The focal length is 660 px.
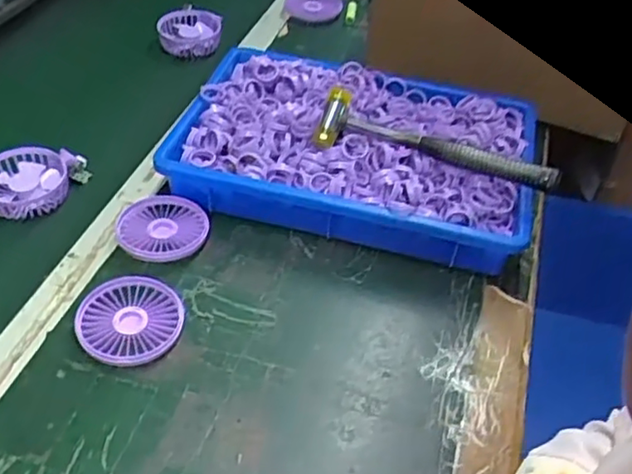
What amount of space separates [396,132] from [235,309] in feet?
0.799

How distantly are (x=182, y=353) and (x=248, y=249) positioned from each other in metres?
0.136

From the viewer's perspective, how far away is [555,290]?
1.110 metres

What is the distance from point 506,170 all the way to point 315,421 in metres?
0.303

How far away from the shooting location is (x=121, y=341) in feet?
1.813

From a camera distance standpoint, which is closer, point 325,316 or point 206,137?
point 325,316

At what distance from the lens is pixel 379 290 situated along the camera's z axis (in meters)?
0.634

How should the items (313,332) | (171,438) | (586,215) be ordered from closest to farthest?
(171,438) < (313,332) < (586,215)

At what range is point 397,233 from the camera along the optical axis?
629 millimetres

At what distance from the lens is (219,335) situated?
57.2cm

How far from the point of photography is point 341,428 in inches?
20.43

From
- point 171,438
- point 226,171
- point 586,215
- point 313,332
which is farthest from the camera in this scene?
point 586,215

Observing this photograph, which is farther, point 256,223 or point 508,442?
point 256,223

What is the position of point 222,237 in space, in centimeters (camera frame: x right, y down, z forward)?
(-9.3, 0.0, 65.3)

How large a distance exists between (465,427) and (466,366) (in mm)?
59

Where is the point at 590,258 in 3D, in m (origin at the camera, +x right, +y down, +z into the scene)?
(0.459, 0.035, 1.097)

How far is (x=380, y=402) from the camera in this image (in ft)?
1.773

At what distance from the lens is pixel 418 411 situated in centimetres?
53.8

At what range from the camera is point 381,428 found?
0.524 m

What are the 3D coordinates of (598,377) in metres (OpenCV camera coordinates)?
(0.496, 0.247, 1.153)

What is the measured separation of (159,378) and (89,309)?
91 millimetres

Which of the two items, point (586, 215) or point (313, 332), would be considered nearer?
point (313, 332)

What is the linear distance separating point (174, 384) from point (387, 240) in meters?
0.244
